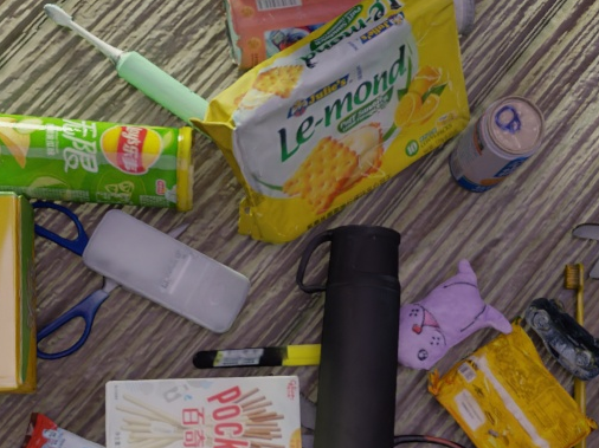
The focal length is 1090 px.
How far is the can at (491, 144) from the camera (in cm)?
94.2
